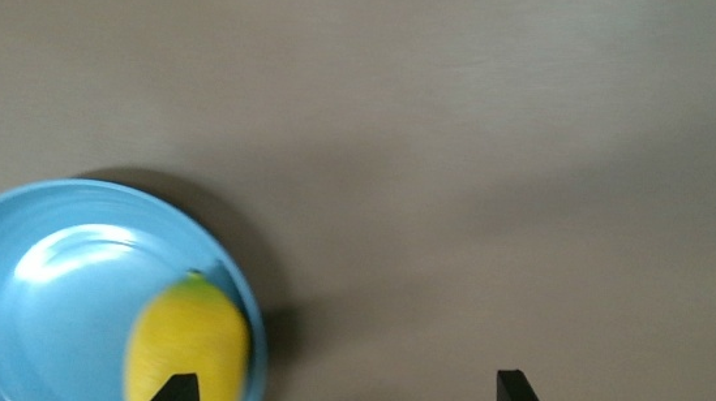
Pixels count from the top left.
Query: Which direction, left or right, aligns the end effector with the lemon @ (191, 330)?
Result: left
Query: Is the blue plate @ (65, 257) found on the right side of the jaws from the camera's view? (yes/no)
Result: no
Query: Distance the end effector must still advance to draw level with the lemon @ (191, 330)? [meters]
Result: 0.093 meters
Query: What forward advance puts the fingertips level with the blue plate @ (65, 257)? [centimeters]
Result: 13.1 centimeters
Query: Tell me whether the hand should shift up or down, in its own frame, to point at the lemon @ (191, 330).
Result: down
